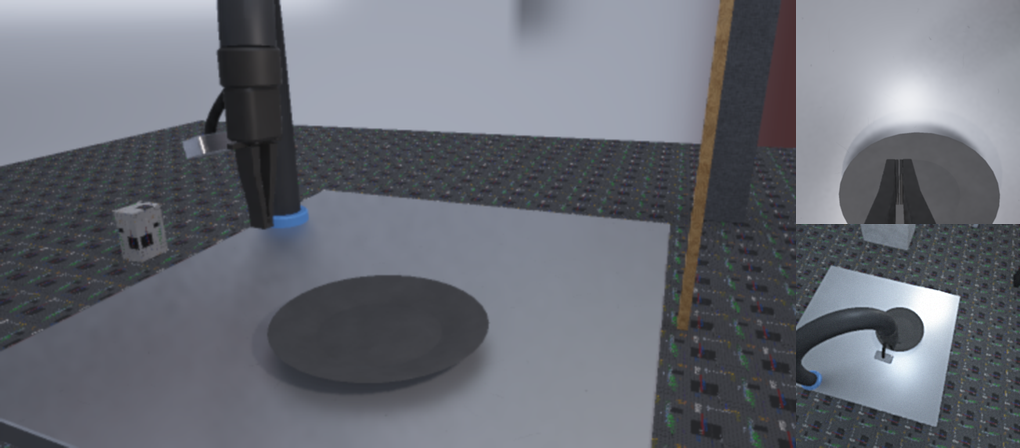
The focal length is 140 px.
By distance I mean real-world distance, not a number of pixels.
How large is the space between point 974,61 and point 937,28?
6.5 cm

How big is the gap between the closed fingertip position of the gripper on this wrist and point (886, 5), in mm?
197

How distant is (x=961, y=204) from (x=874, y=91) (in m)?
0.247

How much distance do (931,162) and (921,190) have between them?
0.060m

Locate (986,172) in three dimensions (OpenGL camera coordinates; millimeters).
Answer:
(119, -91, -227)

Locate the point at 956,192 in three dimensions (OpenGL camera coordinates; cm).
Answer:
(8.3, -13.8, -25.5)

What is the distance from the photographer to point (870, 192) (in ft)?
0.825

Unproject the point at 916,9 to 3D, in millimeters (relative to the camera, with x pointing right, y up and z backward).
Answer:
(11, 130, -183)

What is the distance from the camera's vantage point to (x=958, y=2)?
0.182 meters

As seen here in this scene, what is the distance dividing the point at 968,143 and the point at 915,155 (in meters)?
0.086

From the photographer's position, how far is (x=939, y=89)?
210mm

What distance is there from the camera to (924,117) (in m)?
0.222

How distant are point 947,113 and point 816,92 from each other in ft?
0.655

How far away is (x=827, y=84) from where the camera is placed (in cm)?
20.5

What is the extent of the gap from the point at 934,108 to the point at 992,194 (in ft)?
0.556

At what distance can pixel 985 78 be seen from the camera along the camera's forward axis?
208mm

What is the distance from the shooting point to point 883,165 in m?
0.235

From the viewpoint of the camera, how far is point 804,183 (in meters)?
0.252

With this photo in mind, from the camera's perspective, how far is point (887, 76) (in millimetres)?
204
